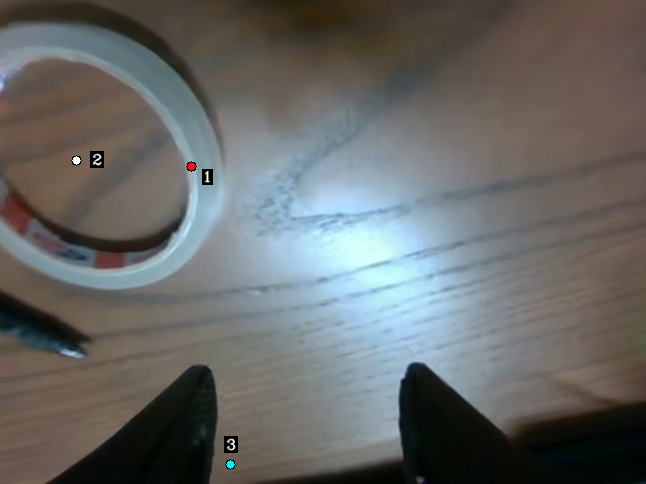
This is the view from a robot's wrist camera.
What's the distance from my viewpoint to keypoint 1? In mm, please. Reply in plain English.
Keypoint 1 is at a depth of 150mm.

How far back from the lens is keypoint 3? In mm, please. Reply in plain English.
The camera is separated from keypoint 3 by 236mm.

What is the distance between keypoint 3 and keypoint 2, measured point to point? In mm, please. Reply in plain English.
The vector from keypoint 3 to keypoint 2 has a length of 176mm.

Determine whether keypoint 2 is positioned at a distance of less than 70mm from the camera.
No.

